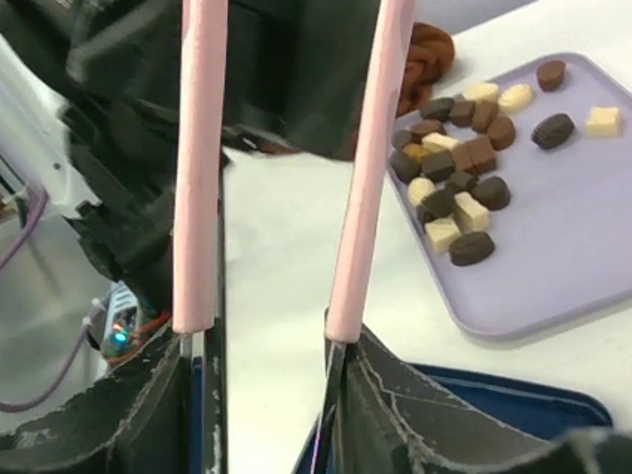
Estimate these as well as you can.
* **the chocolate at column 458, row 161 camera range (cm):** 59.1
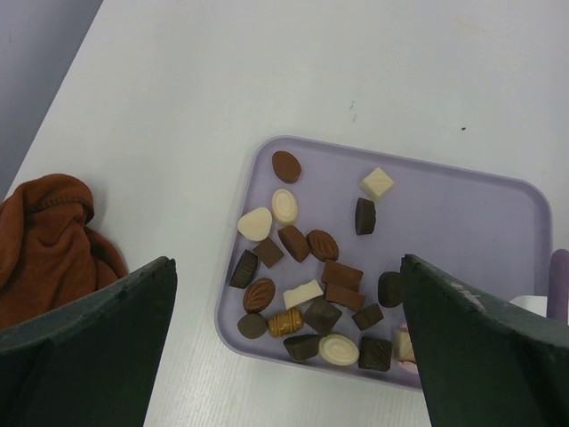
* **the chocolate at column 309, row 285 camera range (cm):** 34.6
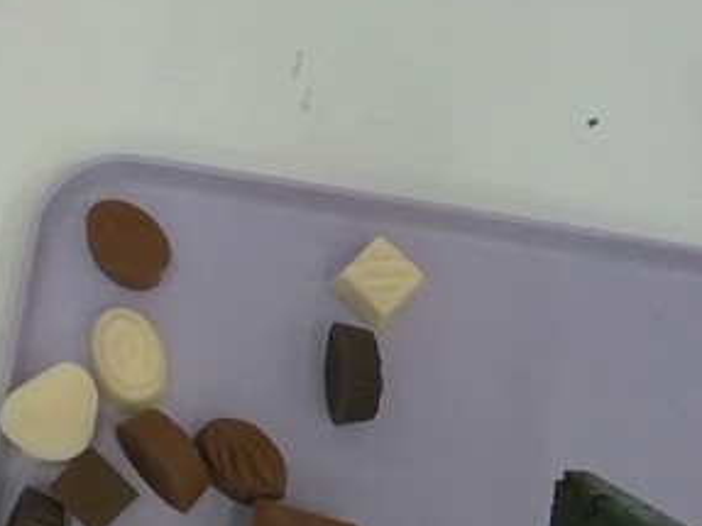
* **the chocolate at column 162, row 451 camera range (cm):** 34.4
